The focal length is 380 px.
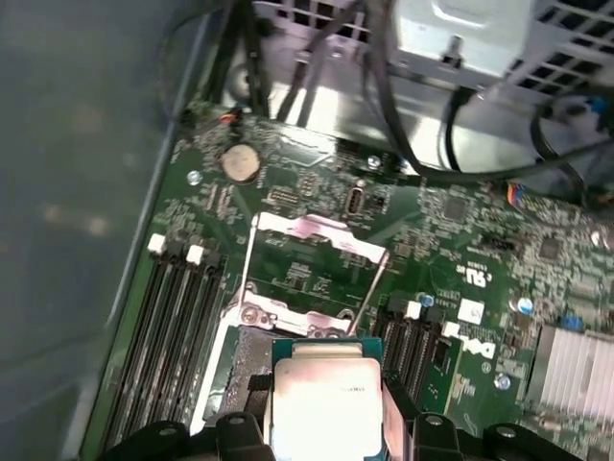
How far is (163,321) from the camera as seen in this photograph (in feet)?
0.669

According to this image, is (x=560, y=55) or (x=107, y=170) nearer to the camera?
(x=107, y=170)

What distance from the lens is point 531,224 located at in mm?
216

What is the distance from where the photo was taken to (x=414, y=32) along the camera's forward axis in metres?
0.136

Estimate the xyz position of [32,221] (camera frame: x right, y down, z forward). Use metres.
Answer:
(-0.089, -0.004, 0.123)

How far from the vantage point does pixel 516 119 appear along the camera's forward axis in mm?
233

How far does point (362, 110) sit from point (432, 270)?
104mm

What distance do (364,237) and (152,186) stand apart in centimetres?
11.9

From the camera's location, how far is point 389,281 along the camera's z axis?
0.693 ft

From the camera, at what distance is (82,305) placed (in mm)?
169

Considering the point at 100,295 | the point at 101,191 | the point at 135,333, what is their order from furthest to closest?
the point at 135,333, the point at 100,295, the point at 101,191

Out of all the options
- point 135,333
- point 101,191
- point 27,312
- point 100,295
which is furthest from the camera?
point 135,333

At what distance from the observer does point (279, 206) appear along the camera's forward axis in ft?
0.698

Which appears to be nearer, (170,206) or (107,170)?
(107,170)

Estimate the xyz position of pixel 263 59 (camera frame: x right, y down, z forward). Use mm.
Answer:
(-25, -106, 228)

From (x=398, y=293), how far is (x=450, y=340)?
3.6 cm

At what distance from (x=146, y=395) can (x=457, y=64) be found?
0.213 meters

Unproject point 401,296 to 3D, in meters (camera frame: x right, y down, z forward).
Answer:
(0.053, 0.034, 0.211)

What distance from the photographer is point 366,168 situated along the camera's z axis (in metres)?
0.216

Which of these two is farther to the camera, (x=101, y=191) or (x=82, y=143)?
(x=101, y=191)

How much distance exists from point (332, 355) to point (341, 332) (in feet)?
0.159

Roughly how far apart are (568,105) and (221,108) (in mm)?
209

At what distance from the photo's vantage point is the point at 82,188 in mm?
146
